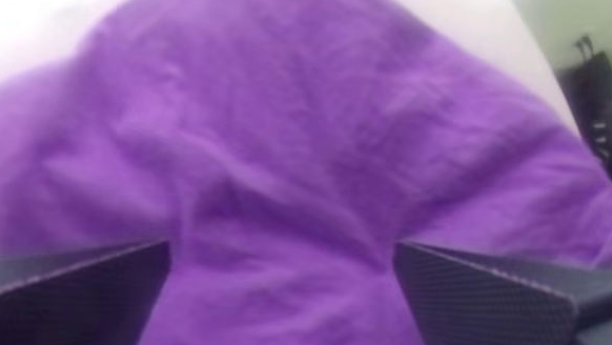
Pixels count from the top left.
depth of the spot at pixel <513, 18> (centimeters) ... 21.2
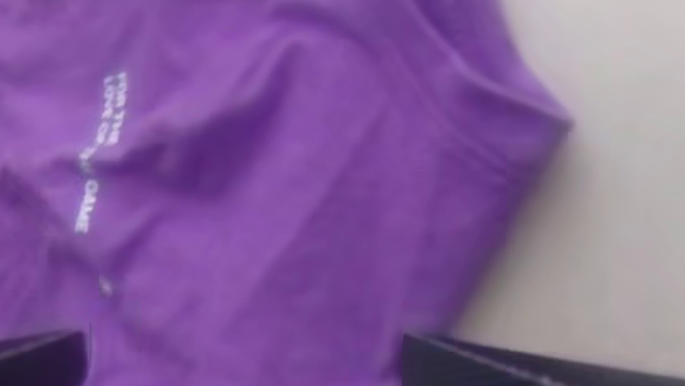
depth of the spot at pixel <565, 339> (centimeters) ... 17.0
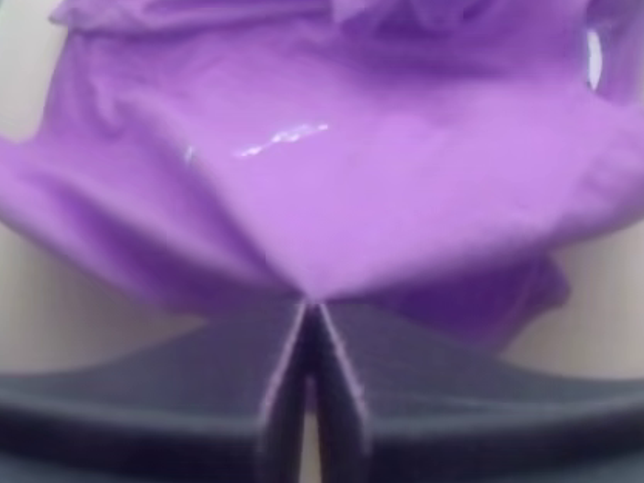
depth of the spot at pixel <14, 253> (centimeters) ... 56.1
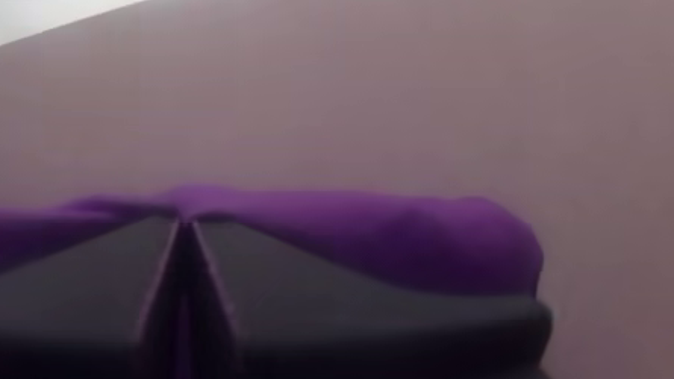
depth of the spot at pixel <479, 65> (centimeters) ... 33.0
